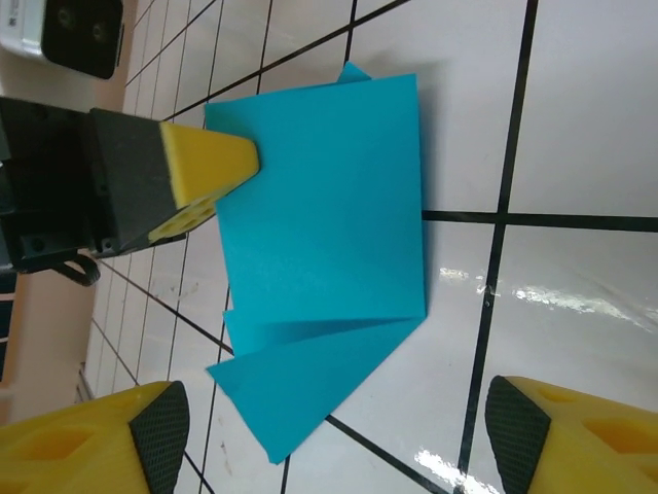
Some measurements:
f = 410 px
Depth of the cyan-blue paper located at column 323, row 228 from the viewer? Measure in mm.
It's 172 millimetres away.

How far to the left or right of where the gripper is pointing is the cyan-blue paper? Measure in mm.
Roughly 5 millimetres left.

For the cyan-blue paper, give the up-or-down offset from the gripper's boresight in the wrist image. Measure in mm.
4 millimetres up relative to the gripper axis.

